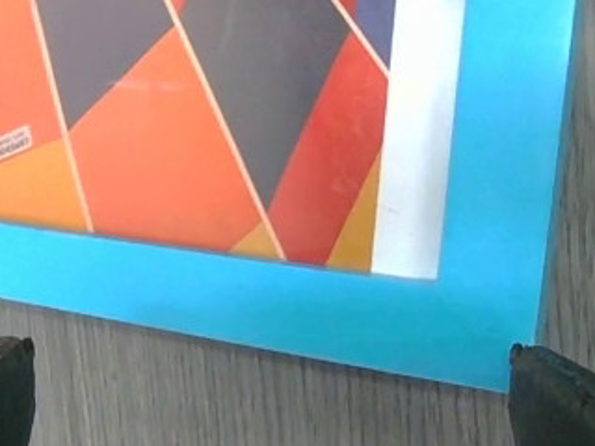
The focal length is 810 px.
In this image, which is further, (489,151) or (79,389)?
(79,389)

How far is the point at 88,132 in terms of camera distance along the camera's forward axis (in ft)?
0.680

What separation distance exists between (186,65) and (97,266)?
55 millimetres

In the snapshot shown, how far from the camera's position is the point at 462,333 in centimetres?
16.9

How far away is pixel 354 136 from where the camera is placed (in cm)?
18.1

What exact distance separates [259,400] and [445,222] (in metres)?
0.070

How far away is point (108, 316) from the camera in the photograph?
0.664 ft

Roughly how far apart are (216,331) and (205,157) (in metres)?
0.042

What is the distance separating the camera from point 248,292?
189mm

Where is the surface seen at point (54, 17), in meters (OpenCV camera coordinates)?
(-0.062, -0.052, 0.207)

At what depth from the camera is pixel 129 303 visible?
7.83 inches

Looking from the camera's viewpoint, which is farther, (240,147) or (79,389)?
(79,389)

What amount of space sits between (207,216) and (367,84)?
5.0cm

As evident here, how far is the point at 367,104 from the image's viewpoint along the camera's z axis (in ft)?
0.588

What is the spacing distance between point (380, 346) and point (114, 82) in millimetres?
94

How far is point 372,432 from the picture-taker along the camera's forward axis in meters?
0.190

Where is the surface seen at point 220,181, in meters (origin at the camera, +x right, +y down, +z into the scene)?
(-0.019, -0.010, 0.194)

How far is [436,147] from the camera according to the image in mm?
172

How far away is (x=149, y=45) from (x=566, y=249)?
109 millimetres

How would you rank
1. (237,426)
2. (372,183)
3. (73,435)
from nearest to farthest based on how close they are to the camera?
1. (372,183)
2. (237,426)
3. (73,435)

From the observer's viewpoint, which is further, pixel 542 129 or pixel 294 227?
pixel 294 227

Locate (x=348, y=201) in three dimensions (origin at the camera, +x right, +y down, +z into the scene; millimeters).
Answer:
(11, -5, 181)

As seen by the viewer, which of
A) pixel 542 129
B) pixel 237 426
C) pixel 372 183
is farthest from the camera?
pixel 237 426
